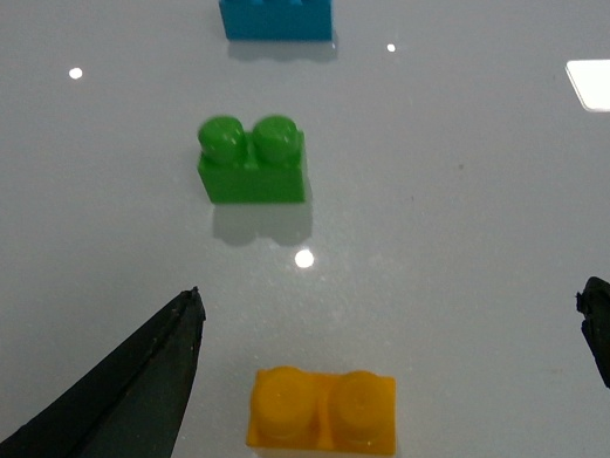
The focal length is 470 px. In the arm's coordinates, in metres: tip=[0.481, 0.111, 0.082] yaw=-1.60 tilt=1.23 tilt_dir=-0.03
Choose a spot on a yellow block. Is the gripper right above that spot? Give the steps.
Yellow block: at (323, 410)
Spot straight below the gripper: (351, 413)
Error right in the image ≈ -0.011 m
Error up in the image ≈ 0.003 m
Image right, in the arm's axes = (cos(yaw), sin(yaw)) = (cos(-1.60), sin(-1.60)) = (-0.029, -1.000)
Image up, in the arm's axes = (-sin(yaw), cos(yaw)) = (1.000, -0.029)
Move = error right × image right + error up × image up = -0.011 × (-0.029, -1.000) + 0.003 × (1.000, -0.029) = (0.003, 0.011) m
New position = tip + move = (0.481, 0.111) + (0.003, 0.011) = (0.484, 0.122) m
Length of the move = √(0.003² + 0.011²) = 0.011 m
Lined up (within 0.02 m)? 0.011 < 0.02, so yes
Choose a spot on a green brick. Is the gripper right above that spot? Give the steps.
Green brick: at (252, 162)
Spot straight below the gripper: (351, 413)
Error right in the image ≈ -0.058 m
Error up in the image ≈ 0.144 m
Image right, in the arm's axes = (cos(yaw), sin(yaw)) = (cos(-1.60), sin(-1.60)) = (-0.029, -1.000)
Image up, in the arm's axes = (-sin(yaw), cos(yaw)) = (1.000, -0.029)
Move = error right × image right + error up × image up = -0.058 × (-0.029, -1.000) + 0.144 × (1.000, -0.029) = (0.146, 0.054) m
New position = tip + move = (0.481, 0.111) + (0.146, 0.054) = (0.627, 0.165) m
Length of the move = √(0.146² + 0.054²) = 0.156 m
Lined up (within 0.02 m)? 0.156 ≥ 0.02, so no
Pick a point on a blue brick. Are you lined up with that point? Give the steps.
Blue brick: at (275, 2)
Spot straight below the gripper: (351, 413)
Error right in the image ≈ -0.059 m
Error up in the image ≈ 0.321 m
Image right, in the arm's axes = (cos(yaw), sin(yaw)) = (cos(-1.60), sin(-1.60)) = (-0.029, -1.000)
Image up, in the arm's axes = (-sin(yaw), cos(yaw)) = (1.000, -0.029)
Move = error right × image right + error up × image up = -0.059 × (-0.029, -1.000) + 0.321 × (1.000, -0.029) = (0.323, 0.050) m
New position = tip + move = (0.481, 0.111) + (0.323, 0.050) = (0.804, 0.161) m
Length of the move = √(0.323² + 0.050²) = 0.327 m
Lined up (within 0.02 m)? 0.327 ≥ 0.02, so no
